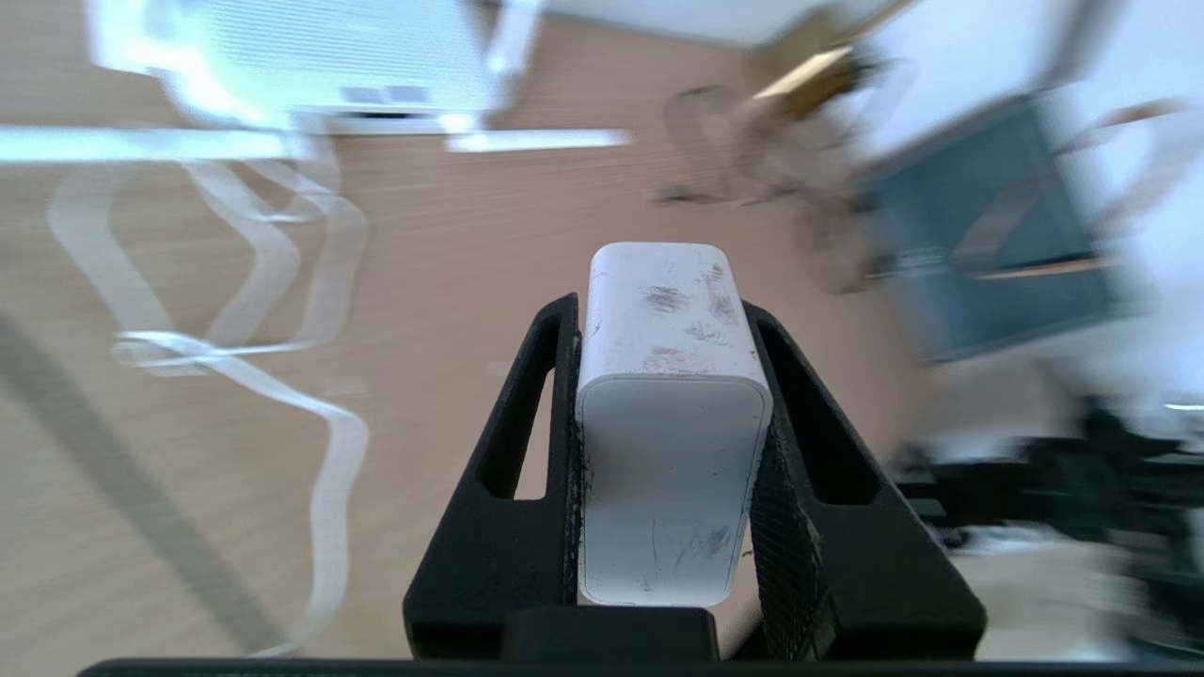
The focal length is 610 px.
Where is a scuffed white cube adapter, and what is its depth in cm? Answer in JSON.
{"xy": [670, 414], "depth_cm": 9.3}
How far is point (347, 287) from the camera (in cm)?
36.6
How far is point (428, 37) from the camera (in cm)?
42.9
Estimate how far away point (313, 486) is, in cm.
32.1
